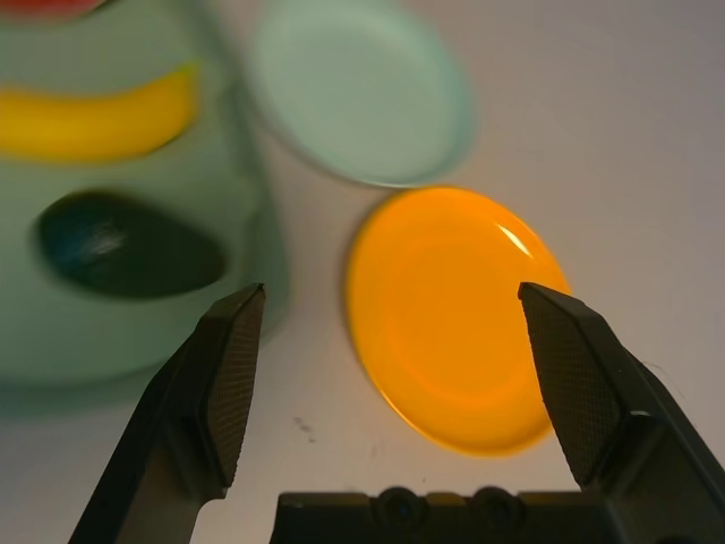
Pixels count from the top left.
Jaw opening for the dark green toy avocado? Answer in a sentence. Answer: I'd say 5.8 centimetres.
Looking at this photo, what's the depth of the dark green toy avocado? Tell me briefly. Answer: 25.2 centimetres from the camera.
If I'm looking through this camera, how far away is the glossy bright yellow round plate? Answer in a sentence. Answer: I'd estimate 31.9 centimetres.
